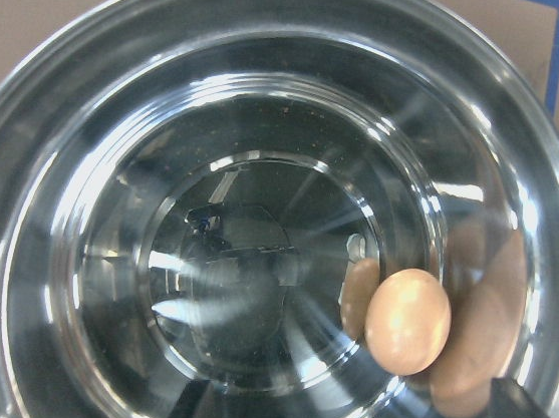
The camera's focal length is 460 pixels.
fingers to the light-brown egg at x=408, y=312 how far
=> I estimate 3.3 in.
